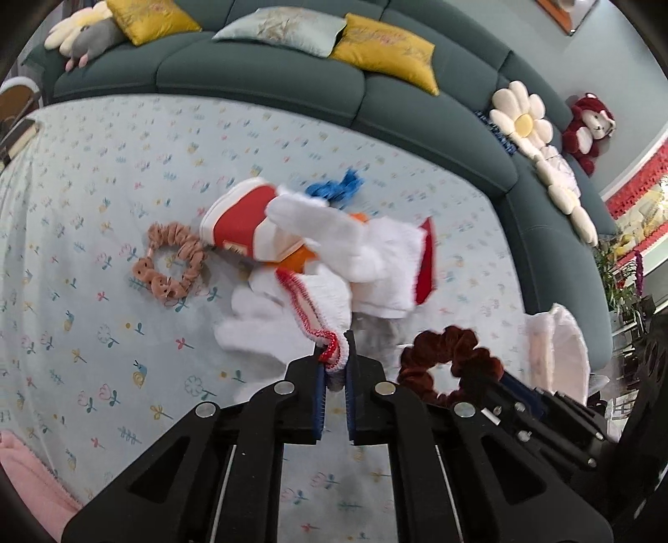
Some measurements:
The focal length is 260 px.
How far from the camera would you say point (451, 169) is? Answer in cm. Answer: 81.6 cm
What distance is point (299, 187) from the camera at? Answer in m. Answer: 0.296 m
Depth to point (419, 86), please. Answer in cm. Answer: 74.8 cm
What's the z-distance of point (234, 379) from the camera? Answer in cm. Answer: 18.2 cm
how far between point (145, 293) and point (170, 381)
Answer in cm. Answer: 8.0 cm
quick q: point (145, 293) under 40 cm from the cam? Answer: Yep
